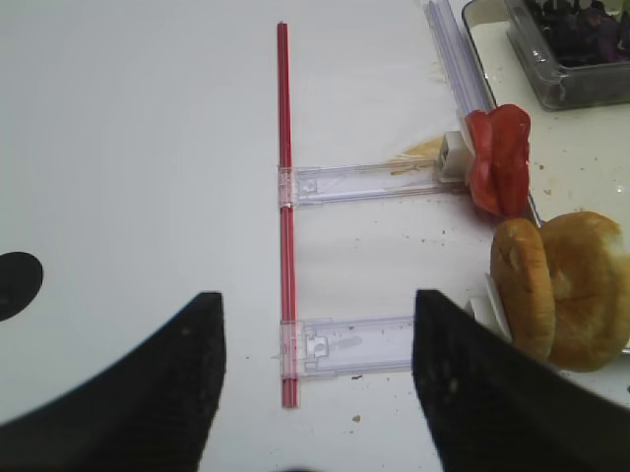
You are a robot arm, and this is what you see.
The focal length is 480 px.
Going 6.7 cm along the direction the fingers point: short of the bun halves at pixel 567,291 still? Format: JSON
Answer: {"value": true}
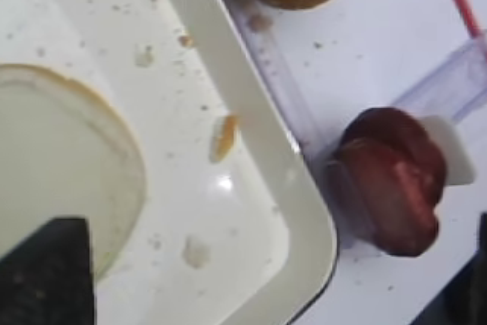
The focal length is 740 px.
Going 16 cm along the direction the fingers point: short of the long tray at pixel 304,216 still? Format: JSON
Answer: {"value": true}
